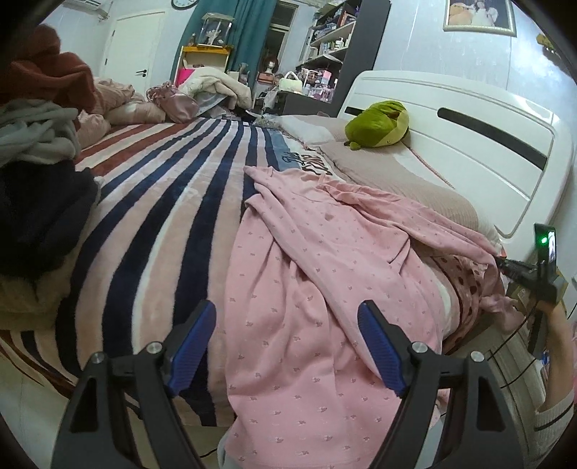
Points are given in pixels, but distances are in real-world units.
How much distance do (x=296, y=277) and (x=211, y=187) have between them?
0.259 m

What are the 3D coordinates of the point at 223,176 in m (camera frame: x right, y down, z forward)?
(-0.137, -0.142, 0.443)

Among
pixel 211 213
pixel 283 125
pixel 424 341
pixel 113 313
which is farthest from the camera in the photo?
pixel 283 125

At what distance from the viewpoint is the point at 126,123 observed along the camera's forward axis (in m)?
0.711

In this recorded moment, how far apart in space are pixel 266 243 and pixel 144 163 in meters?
0.395

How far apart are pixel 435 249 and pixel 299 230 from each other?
0.877 feet

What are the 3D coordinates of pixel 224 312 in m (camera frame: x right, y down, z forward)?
(-0.055, 0.061, 0.182)

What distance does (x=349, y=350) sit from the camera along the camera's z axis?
7.46 inches

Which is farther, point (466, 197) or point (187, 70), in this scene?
point (187, 70)

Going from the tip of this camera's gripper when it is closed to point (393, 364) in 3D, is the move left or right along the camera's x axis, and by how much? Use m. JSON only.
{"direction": "right", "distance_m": 0.040}

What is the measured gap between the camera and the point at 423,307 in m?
0.252

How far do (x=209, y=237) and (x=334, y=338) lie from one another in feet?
0.618

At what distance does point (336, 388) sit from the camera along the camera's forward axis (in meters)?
0.157

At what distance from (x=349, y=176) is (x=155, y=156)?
533mm

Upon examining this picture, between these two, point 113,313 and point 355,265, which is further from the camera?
point 355,265

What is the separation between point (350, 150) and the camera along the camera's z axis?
0.724 m

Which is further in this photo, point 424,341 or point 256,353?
point 424,341

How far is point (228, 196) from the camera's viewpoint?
370 mm

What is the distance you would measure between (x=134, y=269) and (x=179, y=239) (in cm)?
7.1

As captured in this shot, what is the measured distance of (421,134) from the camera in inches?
29.69

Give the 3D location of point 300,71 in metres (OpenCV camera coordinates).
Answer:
(0.157, -2.122, 2.118)

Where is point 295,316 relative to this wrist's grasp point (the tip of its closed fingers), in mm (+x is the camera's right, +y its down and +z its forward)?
(8, 32, 64)

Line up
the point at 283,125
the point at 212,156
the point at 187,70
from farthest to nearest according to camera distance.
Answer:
the point at 187,70 > the point at 283,125 > the point at 212,156

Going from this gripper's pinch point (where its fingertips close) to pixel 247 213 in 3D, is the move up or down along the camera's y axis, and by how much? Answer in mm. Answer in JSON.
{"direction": "up", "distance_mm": 77}

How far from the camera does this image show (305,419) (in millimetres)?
130

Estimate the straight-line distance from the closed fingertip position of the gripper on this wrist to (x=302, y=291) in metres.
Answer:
0.090

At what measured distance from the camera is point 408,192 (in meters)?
0.419
